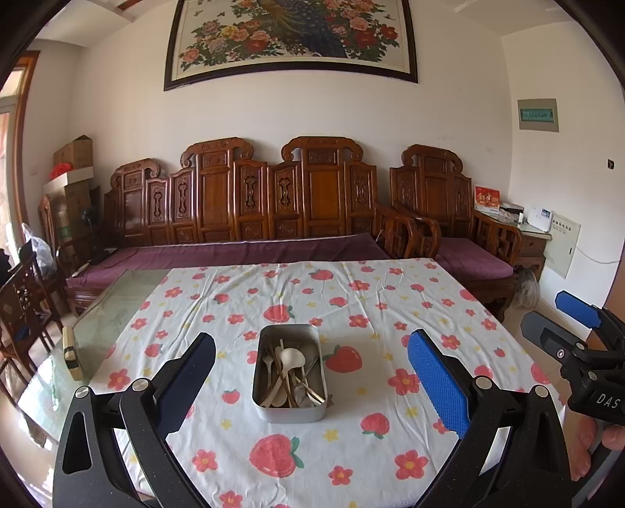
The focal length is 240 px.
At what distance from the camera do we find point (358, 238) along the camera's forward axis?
1.44 m

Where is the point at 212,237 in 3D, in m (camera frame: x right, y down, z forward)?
(-0.653, -0.189, 1.480)

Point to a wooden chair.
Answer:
(24,313)

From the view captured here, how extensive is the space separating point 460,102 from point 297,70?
4.072 feet

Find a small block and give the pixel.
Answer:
[72,354]

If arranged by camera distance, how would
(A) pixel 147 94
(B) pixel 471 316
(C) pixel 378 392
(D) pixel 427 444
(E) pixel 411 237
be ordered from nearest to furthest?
(D) pixel 427 444
(C) pixel 378 392
(B) pixel 471 316
(E) pixel 411 237
(A) pixel 147 94

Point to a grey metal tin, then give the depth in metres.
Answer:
[290,415], 0.325 metres

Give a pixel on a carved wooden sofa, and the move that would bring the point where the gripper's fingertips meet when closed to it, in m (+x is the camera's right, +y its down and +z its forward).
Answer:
(250,219), offset (-0.389, -0.330, 1.337)

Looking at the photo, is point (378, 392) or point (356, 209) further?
point (356, 209)

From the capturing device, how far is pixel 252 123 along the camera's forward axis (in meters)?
1.33

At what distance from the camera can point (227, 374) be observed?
1.420 feet

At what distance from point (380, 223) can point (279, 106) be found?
995mm

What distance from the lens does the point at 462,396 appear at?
5.8 cm

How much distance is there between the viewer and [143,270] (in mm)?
848

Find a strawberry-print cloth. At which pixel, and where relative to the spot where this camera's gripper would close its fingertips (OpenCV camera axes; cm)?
[352,449], offset (6.3, 25.3, 16.1)

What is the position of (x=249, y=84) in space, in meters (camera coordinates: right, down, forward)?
(-0.415, -1.196, 1.208)

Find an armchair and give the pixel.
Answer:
[461,235]

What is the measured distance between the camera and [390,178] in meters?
1.50

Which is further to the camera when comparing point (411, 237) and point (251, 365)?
point (411, 237)

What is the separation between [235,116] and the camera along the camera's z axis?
4.264 ft

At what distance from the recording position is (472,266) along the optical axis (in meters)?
1.05

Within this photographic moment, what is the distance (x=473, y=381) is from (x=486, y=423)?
21 millimetres

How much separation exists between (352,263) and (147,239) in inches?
57.59
